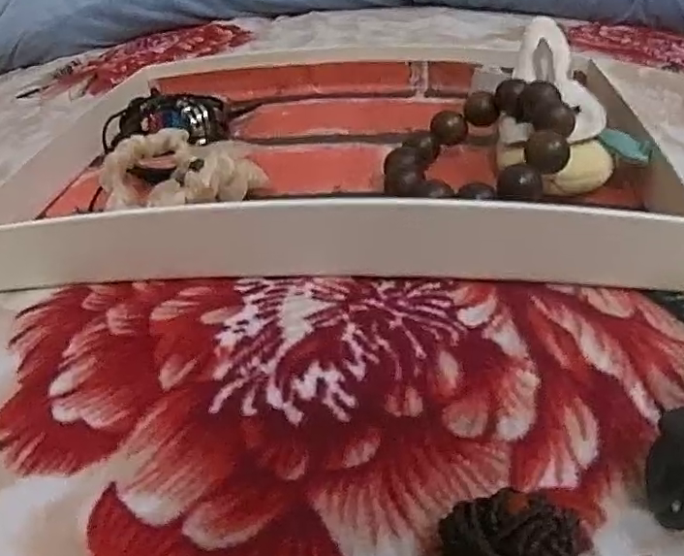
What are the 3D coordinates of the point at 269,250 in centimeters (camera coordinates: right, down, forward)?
(-2.7, -1.1, 22.7)

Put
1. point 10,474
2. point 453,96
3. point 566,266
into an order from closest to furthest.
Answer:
point 10,474 < point 566,266 < point 453,96

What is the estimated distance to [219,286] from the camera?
0.23 meters

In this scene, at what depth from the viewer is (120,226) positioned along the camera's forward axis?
22.8 cm

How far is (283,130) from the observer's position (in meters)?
0.36

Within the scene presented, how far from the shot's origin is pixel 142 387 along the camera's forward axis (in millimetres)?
194

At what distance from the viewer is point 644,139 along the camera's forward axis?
0.881 feet

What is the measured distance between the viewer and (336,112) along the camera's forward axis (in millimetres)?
383

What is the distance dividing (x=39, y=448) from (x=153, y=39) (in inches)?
26.12

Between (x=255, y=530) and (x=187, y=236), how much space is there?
120mm

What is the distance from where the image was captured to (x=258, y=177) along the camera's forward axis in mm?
283

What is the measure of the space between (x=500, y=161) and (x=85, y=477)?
224 millimetres

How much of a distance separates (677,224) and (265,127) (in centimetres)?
25.5

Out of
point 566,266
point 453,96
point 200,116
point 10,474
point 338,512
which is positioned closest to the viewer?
point 338,512

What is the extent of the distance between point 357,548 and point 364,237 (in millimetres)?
114

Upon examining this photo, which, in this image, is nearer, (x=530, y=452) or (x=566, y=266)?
(x=530, y=452)

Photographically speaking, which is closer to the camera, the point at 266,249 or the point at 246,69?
the point at 266,249

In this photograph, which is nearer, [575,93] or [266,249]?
[266,249]

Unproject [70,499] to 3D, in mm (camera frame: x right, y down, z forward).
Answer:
(-86, 60, 160)

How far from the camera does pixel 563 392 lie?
17.6cm

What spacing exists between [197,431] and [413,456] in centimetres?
6.7

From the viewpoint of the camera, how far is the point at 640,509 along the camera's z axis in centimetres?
13.6

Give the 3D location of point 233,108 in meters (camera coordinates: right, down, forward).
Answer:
(-0.080, -0.121, 0.408)
